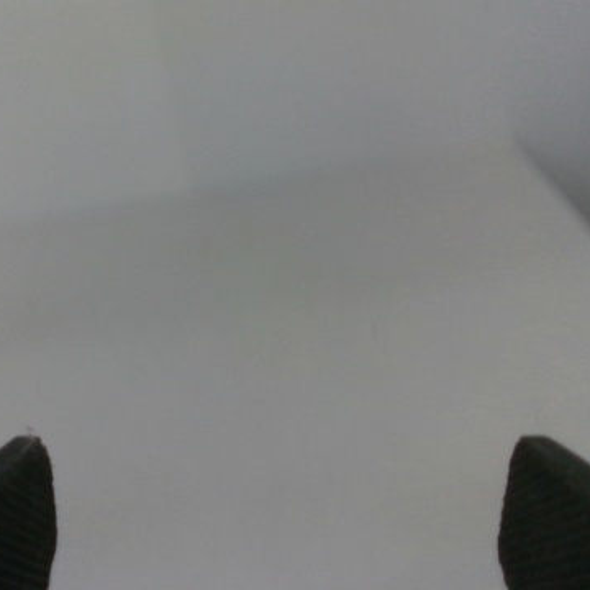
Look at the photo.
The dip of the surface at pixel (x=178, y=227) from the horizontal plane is 0 deg.
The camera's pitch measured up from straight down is 59 deg.
